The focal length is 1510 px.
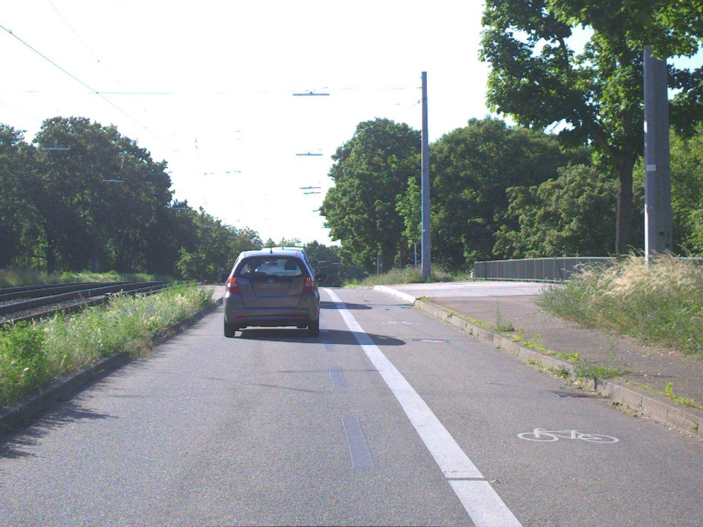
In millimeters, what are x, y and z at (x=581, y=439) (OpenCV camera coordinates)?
(1863, 1416, 12212)

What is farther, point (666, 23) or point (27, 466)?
point (666, 23)

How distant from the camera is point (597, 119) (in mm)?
29277

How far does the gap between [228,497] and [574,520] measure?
2.12m

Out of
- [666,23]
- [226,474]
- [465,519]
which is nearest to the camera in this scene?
[465,519]

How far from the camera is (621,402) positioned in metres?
15.5

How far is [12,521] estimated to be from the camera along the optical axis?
838 centimetres

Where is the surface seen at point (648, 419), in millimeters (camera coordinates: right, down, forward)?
(2752, 1432, 13989)

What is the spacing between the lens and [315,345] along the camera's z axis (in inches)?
939

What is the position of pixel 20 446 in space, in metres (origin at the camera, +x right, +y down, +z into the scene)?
(-2.53, 1.40, 11.50)

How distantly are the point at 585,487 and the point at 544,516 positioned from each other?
109 cm

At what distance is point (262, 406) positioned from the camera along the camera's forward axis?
14303mm

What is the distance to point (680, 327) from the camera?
21237 mm

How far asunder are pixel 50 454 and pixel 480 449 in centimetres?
320

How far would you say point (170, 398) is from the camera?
15.2m

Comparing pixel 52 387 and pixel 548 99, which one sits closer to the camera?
pixel 52 387

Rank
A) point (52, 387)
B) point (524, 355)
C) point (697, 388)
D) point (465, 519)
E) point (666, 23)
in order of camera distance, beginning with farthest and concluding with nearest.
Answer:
point (524, 355) → point (666, 23) → point (697, 388) → point (52, 387) → point (465, 519)

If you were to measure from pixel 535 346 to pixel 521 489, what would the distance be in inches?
513

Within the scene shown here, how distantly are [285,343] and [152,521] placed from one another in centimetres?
1644

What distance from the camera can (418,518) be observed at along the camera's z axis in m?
8.45

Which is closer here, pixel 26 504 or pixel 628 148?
pixel 26 504

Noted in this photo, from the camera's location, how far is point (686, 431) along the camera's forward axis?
12.9 m

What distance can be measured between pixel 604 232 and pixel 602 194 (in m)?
1.80
